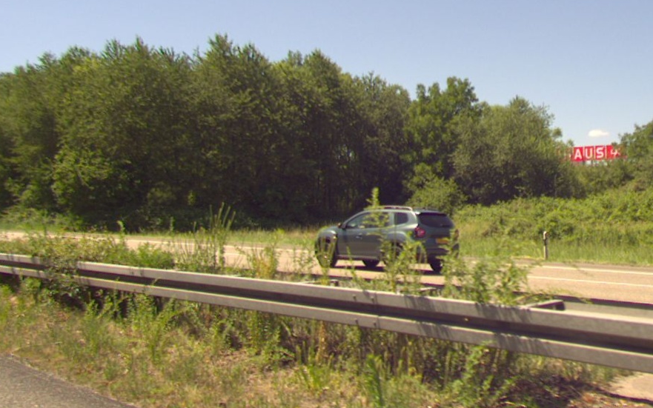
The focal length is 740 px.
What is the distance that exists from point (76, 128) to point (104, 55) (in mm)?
6722

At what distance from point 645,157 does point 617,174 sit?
299cm

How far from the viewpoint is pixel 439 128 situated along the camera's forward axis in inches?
3025

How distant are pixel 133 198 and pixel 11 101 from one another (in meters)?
27.2

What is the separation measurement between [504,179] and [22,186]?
49575 millimetres

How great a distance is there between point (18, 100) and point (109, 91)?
17.0m

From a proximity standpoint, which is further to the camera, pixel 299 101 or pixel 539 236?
pixel 299 101

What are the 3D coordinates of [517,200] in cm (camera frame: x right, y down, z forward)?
(1830, -35, 6899)

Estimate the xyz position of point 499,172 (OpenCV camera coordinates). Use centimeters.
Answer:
(1642, -285, 6869)

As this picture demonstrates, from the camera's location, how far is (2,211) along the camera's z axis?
85.2 metres

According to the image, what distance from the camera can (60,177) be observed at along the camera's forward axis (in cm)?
6819

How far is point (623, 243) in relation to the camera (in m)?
30.4

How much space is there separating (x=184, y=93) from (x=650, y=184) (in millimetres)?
41915

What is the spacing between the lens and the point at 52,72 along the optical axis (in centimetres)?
8210

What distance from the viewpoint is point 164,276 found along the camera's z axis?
8526mm

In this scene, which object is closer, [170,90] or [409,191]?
[170,90]

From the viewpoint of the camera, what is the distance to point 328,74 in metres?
80.8

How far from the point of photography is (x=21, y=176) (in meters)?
82.0

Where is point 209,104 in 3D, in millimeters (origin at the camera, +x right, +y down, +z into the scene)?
(-10511, -9017, 70979)

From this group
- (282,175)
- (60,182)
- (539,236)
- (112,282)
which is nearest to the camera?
(112,282)

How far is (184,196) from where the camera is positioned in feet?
228

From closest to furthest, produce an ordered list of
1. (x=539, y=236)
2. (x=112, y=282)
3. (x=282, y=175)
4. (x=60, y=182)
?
(x=112, y=282) → (x=539, y=236) → (x=60, y=182) → (x=282, y=175)
